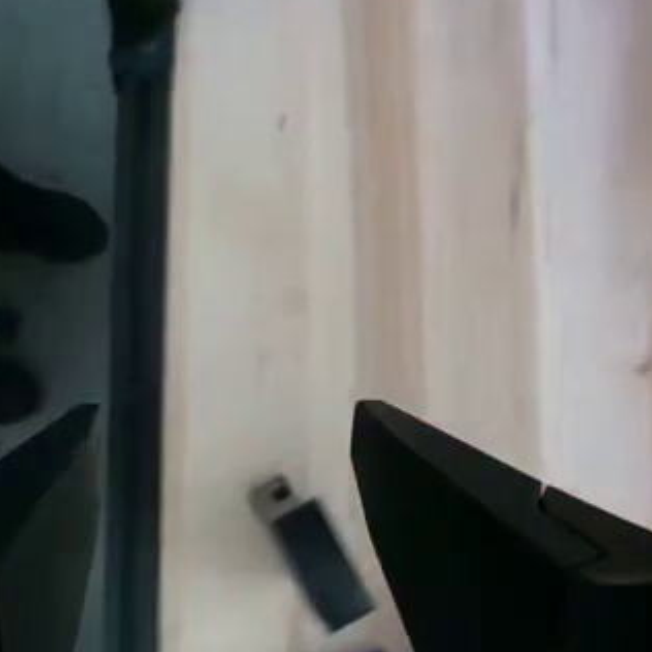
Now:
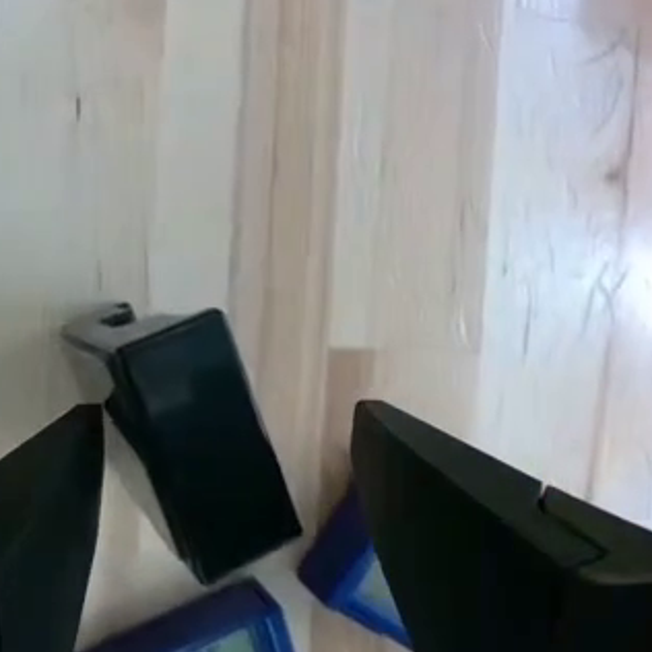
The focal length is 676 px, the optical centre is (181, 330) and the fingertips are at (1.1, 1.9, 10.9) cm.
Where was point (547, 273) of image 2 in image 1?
[593, 446]
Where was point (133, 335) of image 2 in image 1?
[285, 508]
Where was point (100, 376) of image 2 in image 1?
[269, 536]
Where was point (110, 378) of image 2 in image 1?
[273, 537]
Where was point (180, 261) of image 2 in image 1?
[323, 459]
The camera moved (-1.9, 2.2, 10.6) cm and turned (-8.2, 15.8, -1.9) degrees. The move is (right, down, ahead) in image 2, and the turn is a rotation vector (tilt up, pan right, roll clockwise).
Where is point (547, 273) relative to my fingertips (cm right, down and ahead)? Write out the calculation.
Same point in image 1: (593, 446)
Lens distortion: small
Corrected for the turn = (593, 446) rotated by (8.2, -15.8, 1.9) degrees = (363, 349)
Disparity in x = 363 - 547 = -184 px
Pixels from centre = 363 - 181 = 182 px
Depth = (focal length * move right - pixels from centre * move ahead) / disparity = (676 * (-1.9) - 182 * 10.6) / (-184) = (-1284.4 - 1929.2) / (-184) = -3213.6 / (-184) = 17.5 cm
Right of the camera = (x - centre x) * depth / focal length = (547 - 181) * 17.5 / 676 = 9.5 cm
Down from the camera = (y - centre y) * depth / focal length = (273 - 330) * 17.5 / 676 = -1.5 cm
Offset = (right, down, depth) - fingertips = (9.5, -1.5, 17.5) - (1.1, 1.9, 10.9) = (8.4, -3.4, 6.6) cm
Between the fingers? no
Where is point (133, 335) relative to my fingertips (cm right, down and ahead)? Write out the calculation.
Same point in image 1: (285, 508)
Lens distortion: small
Corrected for the turn = (285, 508) rotated by (8.2, -15.8, 1.9) degrees = (93, 407)
Disparity in y = 407 - 335 = 72 px
Pixels from centre = 407 - 330 = 77 px
Depth = (focal length * move down - pixels from centre * move ahead) / disparity = (676 * 2.2 - 77 * 10.6) / 72 = (1487.2 - 816.2) / 72 = 671 / 72 = 9.3 cm
Right of the camera = (x - centre x) * depth / focal length = (133 - 181) * 9.3 / 676 = -0.7 cm
Down from the camera = (y - centre y) * depth / focal length = (335 - 330) * 9.3 / 676 = 0.1 cm
Offset = (right, down, depth) - fingertips = (-0.7, 0.1, 9.3) - (1.1, 1.9, 10.9) = (-1.8, -1.8, -1.6) cm
Between the fingers? no
